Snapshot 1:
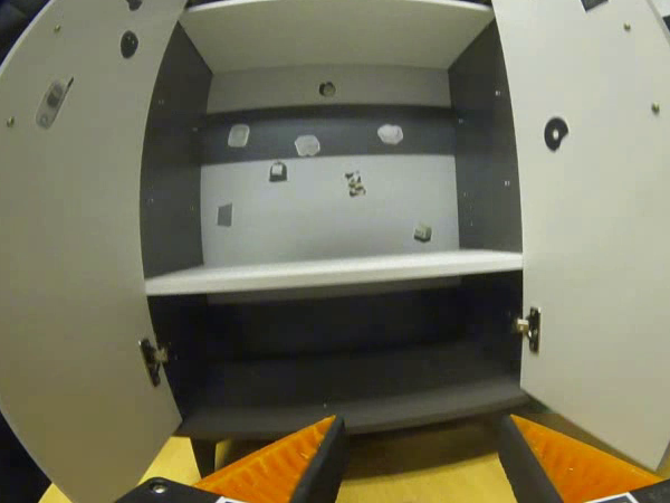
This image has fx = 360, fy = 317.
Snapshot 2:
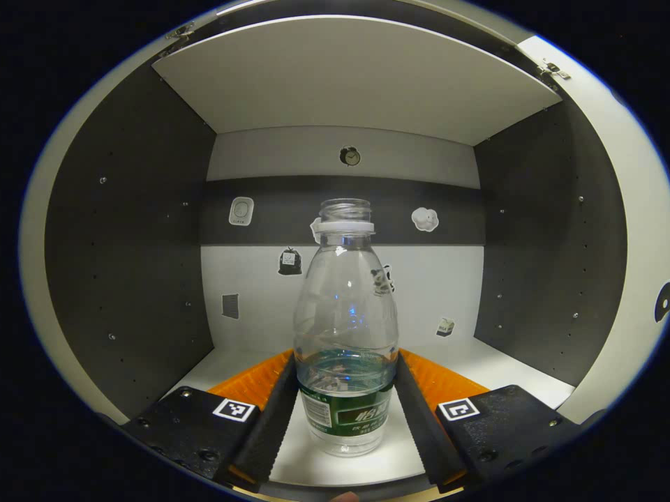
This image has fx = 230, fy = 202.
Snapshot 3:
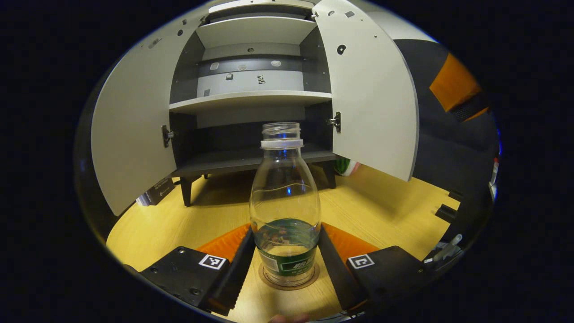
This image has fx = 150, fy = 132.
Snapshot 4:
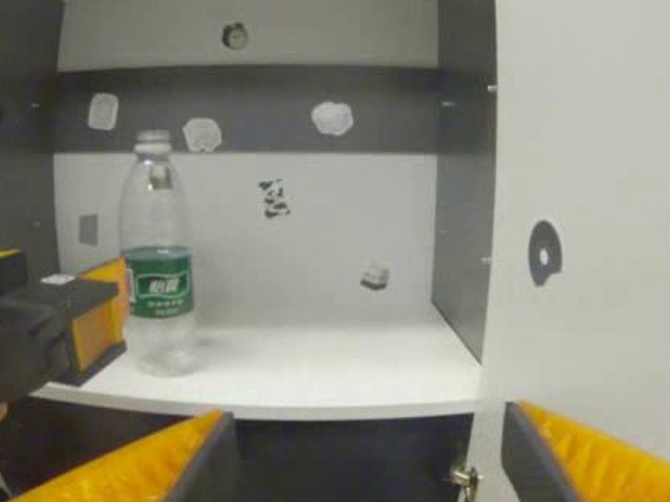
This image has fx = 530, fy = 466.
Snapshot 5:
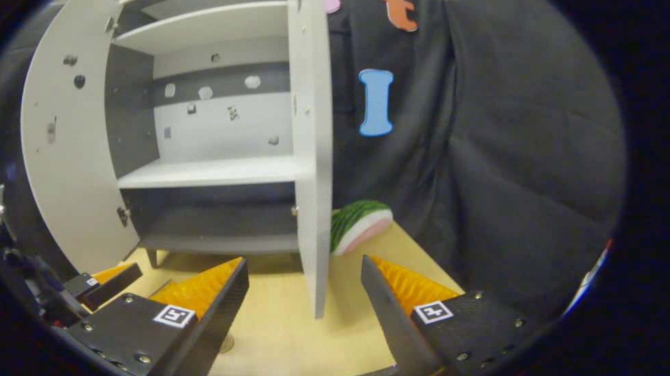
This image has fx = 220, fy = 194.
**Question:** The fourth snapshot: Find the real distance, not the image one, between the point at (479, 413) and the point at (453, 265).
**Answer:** 20.7 cm

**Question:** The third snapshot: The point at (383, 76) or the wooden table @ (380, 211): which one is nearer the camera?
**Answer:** The point at (383, 76)

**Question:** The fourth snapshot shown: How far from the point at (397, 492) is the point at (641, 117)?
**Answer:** 51.9 cm

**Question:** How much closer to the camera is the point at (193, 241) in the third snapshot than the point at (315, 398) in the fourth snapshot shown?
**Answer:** 17.3 cm

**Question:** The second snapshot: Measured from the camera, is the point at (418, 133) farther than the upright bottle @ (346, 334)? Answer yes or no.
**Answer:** Yes

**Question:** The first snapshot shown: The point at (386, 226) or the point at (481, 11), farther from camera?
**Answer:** The point at (386, 226)

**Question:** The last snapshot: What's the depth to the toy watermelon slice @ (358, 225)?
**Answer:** 67.5 cm

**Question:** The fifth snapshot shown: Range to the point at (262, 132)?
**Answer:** 63.8 cm

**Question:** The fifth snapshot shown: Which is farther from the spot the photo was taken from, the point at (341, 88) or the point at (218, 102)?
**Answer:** The point at (341, 88)

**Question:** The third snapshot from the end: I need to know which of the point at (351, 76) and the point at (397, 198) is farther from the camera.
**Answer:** The point at (397, 198)

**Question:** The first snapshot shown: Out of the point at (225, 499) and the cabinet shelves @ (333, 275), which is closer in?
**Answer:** The point at (225, 499)

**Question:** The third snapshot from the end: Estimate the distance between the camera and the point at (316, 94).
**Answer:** 34.1 cm

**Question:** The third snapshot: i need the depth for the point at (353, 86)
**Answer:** 26.6 cm

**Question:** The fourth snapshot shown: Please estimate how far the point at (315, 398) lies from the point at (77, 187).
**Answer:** 43.3 cm

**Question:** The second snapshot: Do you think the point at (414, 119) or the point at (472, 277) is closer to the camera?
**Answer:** The point at (414, 119)

